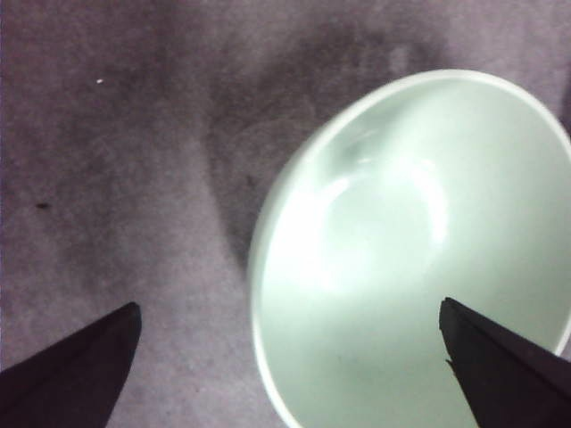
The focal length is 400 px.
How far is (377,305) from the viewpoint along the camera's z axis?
0.185 meters

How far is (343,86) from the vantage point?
0.172m

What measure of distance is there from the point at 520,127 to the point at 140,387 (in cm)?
17.9

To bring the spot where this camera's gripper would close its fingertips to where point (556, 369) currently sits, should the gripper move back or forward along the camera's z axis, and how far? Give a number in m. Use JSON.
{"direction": "back", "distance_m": 0.042}

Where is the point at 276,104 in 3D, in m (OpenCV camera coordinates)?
(-0.007, -0.044, 0.164)

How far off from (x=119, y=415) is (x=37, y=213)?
0.281 feet

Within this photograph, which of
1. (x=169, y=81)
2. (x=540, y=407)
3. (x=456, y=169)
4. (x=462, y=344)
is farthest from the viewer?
(x=456, y=169)

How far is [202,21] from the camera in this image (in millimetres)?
150

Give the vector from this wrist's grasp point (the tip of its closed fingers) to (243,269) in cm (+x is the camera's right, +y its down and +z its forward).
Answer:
(-2.2, -0.6, 4.8)

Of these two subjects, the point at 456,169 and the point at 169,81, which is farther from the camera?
the point at 456,169

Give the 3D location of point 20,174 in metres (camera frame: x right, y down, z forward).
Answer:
(-0.092, -0.014, 0.138)

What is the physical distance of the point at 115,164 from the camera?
14.8cm

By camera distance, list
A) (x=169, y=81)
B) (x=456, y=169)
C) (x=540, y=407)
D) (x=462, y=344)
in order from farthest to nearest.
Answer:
(x=456, y=169)
(x=169, y=81)
(x=462, y=344)
(x=540, y=407)

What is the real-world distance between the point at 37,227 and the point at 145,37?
7.7cm

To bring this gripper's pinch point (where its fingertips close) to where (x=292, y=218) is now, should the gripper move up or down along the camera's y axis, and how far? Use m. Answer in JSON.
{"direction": "up", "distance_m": 0.028}

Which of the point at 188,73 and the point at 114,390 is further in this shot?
the point at 188,73

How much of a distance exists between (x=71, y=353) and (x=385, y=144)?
131 mm

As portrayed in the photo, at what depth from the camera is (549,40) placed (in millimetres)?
203

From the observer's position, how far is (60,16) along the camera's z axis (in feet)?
0.442

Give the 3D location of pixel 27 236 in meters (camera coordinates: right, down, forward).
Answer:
(-0.093, 0.008, 0.142)

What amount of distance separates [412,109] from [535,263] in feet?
0.288

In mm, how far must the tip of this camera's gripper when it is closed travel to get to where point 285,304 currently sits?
39

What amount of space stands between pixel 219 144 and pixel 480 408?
12.1 cm

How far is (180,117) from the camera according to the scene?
0.152m

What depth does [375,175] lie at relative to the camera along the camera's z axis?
0.178m

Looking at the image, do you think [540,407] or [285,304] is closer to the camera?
[540,407]

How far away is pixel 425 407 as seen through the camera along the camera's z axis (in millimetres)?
161
